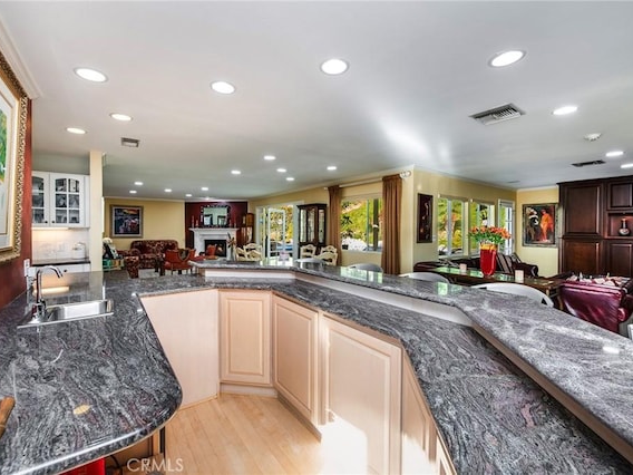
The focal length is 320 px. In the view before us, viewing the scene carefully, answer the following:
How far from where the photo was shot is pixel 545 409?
3.00ft

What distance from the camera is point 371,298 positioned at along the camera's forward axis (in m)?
2.22

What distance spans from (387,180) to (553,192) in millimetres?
5066

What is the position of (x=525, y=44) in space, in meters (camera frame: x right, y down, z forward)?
(1.21, -1.12, 1.89)

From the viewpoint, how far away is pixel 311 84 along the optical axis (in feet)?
7.76

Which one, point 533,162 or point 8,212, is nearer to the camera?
point 8,212

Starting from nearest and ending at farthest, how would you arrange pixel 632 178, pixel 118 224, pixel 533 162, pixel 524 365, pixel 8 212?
1. pixel 524 365
2. pixel 8 212
3. pixel 533 162
4. pixel 632 178
5. pixel 118 224

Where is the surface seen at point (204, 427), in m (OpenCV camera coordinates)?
(-0.80, 1.35, 2.25)

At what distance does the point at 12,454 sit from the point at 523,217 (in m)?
10.00

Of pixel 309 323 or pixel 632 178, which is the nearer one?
pixel 309 323

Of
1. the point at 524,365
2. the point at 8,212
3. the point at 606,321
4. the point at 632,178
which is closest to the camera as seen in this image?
the point at 524,365

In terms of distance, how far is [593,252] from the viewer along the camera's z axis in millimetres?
7058

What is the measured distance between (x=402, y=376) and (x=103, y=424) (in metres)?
1.15

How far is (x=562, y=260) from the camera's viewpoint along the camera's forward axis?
7.53m

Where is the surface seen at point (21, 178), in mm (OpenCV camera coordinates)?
(-1826, -362, 1915)

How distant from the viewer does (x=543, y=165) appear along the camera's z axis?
5515 mm

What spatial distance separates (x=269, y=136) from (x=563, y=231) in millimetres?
7308

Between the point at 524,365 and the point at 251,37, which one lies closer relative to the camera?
the point at 524,365

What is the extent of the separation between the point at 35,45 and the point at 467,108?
319 cm

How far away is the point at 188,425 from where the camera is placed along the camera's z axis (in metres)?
2.27

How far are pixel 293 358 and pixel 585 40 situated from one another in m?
2.69

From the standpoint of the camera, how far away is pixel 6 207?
1702 mm

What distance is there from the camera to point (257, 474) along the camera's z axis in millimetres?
1825
